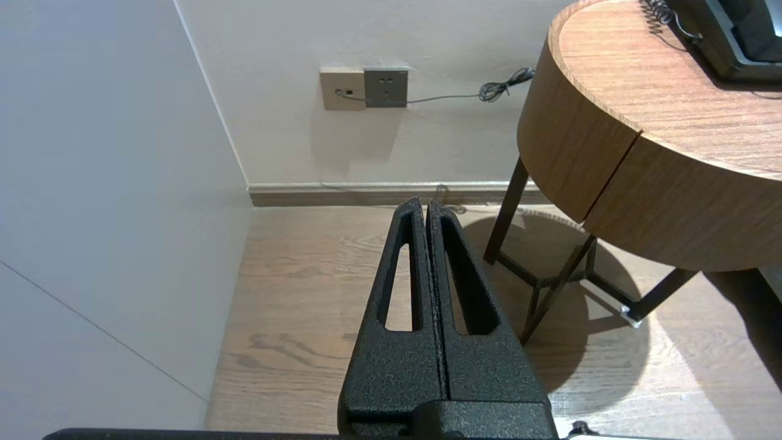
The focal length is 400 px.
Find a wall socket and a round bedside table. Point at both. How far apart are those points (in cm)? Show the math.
Wall socket: pixel (385, 87), depth ~ 81.1 cm
Round bedside table: pixel (641, 91), depth ~ 44.8 cm
Difference in the image plane ~ 32.5 cm
Depth difference = 81.1 - 44.8 = 36.3 cm
Distance = sqrt(difference in the image plane**2 + depth difference**2) = sqrt(32.5**2 + 36.3**2) = 48.7 cm
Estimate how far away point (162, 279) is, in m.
0.645
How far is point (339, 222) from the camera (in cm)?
108.9
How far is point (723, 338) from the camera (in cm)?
88.6
